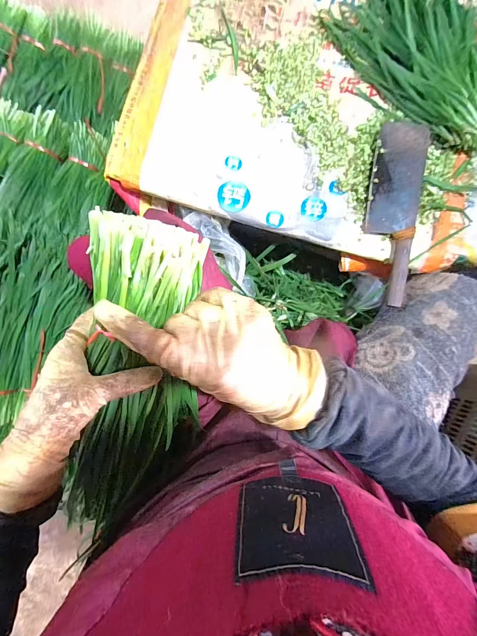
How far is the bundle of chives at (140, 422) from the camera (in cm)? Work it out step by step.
Edge pixels: (122, 213), (95, 551)
Real size ≈ 34.4 cm
Size in pixels = √((122 − 95)² + (551 − 213)²) = 339 px
Focal length ≈ 290 px
Depth = focal length × real size / size in pixels = 290 × 34.4 / 339 = 29.4 cm
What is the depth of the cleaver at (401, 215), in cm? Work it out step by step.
Edge pixels: (417, 124), (387, 305)
Real size ≈ 29.7 cm
Size in pixels = √((417 − 387)² + (305 − 124)²) = 183 px
Depth = focal length × real size / size in pixels = 290 × 29.7 / 183 = 47.1 cm
